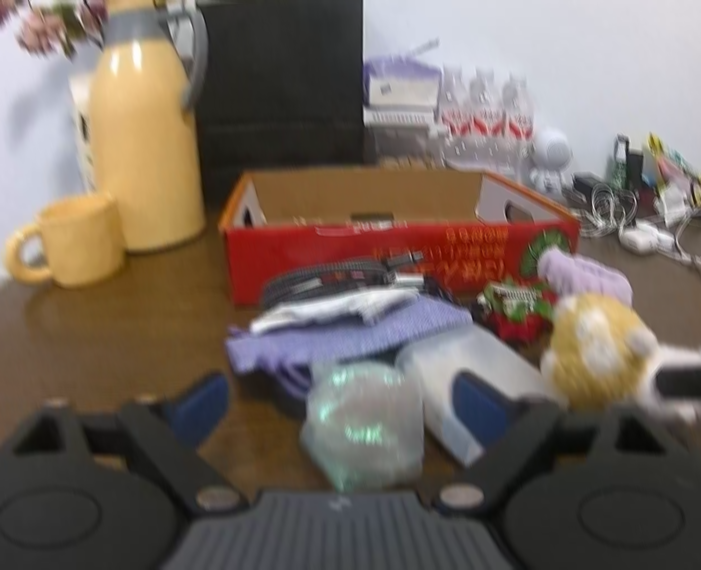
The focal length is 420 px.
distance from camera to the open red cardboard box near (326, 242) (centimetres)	33.3
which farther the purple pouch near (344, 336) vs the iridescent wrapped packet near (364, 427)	purple pouch
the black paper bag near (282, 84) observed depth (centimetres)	54.3
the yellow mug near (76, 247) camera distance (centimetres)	36.0
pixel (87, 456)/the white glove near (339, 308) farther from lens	white glove near (339, 308)
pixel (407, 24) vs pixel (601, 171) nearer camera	pixel (407, 24)
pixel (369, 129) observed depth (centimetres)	57.8
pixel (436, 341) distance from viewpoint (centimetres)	23.4
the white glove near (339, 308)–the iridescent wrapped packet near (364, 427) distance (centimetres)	8.6
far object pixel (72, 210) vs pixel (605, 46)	pixel (605, 46)
